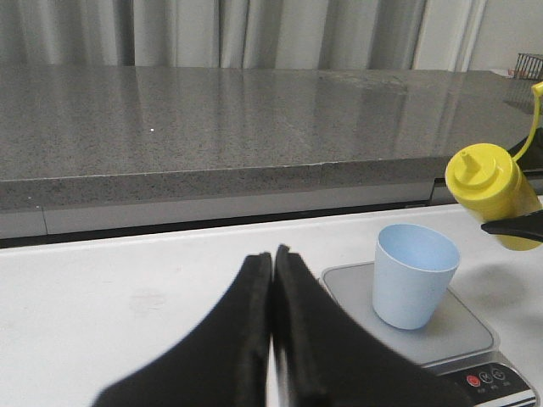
**Question:** Suppose the picture is rotated 270 degrees counterclockwise. Is the cup then in the top or bottom half?
**Answer:** bottom

**Question:** Suppose the image is mirrored top-to-bottom; is the cup then positioned higher in it than the bottle @ 485,180?
**Answer:** yes

